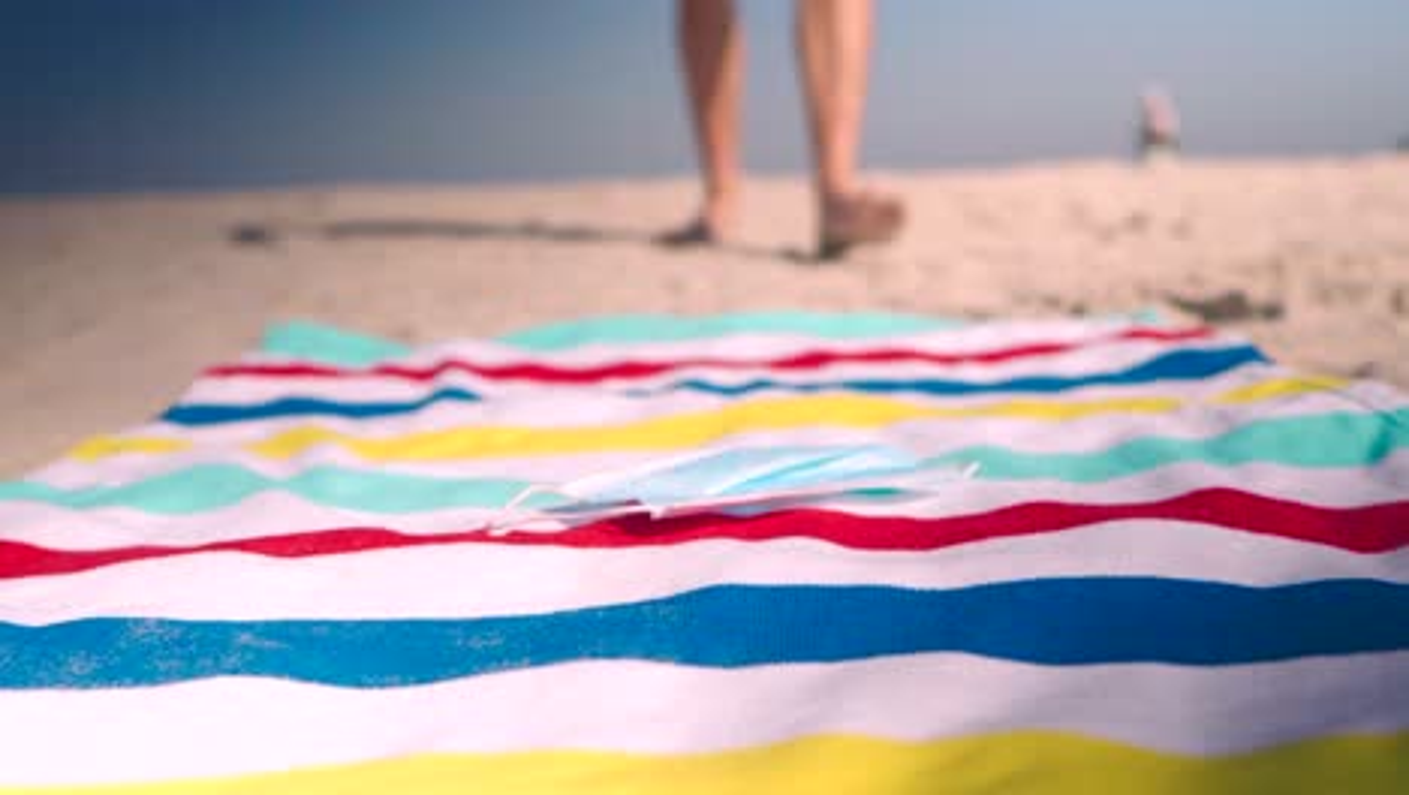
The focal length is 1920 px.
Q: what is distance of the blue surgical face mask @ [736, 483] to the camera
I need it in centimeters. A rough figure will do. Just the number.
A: 74
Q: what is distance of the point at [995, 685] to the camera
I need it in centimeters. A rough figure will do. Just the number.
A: 61
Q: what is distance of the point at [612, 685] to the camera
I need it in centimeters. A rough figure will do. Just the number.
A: 62
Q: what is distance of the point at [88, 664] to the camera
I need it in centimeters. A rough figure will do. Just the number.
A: 63
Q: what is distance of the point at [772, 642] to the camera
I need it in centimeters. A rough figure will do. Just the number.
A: 63
